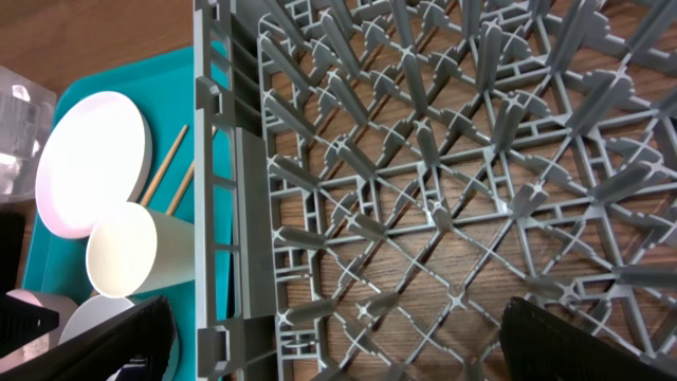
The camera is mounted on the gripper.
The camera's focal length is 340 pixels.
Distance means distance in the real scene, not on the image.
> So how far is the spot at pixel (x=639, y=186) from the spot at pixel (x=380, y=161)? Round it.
Straight line: 0.17 m.
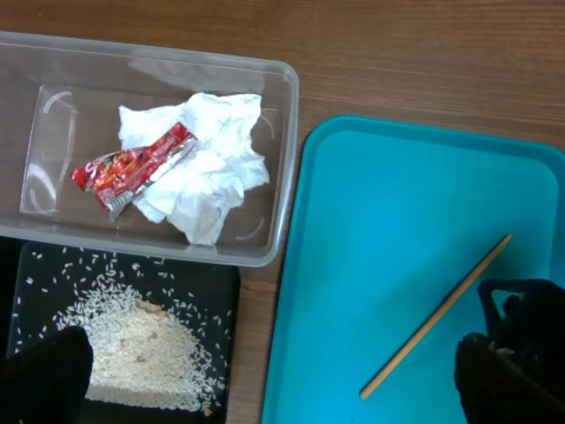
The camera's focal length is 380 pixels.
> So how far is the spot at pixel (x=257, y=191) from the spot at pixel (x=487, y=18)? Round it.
Straight line: 0.34 m.
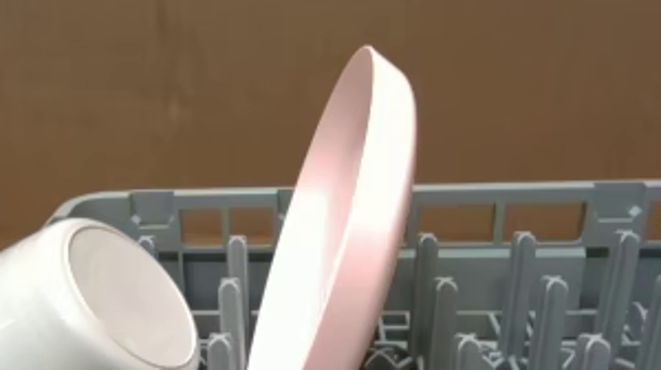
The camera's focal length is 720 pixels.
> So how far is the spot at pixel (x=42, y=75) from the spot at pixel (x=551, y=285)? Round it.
Straight line: 0.45 m.
